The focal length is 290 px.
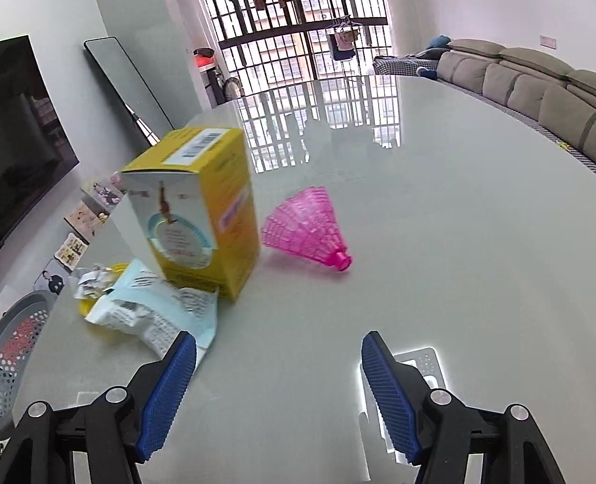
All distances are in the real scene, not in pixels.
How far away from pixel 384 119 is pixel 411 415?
536mm

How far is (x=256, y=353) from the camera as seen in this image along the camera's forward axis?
0.603 ft

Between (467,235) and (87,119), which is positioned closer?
(467,235)

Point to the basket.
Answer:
[12, 354]

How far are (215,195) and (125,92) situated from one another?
2.055 metres

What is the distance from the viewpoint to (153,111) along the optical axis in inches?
73.28

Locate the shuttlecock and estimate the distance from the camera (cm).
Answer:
(306, 231), 22.6 cm

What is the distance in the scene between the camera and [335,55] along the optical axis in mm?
2995

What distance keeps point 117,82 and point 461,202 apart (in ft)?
6.895

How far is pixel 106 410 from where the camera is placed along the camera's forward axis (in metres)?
0.057

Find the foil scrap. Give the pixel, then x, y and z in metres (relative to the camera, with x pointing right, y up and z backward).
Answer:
[92, 281], at (-0.198, -0.034, -0.230)

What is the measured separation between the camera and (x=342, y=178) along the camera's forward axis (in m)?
0.345

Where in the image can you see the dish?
(88, 307)

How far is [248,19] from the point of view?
9.702 feet

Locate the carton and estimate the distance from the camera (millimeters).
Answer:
[194,212], 165 millimeters

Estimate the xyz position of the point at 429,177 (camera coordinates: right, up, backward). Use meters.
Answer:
(0.155, 0.078, -0.316)

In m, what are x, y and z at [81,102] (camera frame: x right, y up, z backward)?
(-1.285, 0.903, -1.264)

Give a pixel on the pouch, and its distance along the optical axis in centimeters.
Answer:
(156,309), 18.0 centimeters

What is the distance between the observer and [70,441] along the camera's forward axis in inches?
1.86

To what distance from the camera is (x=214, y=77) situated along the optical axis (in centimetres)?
273.1

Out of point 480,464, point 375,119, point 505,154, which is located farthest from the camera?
point 375,119

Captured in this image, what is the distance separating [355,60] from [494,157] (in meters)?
3.718

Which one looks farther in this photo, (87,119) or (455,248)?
(87,119)
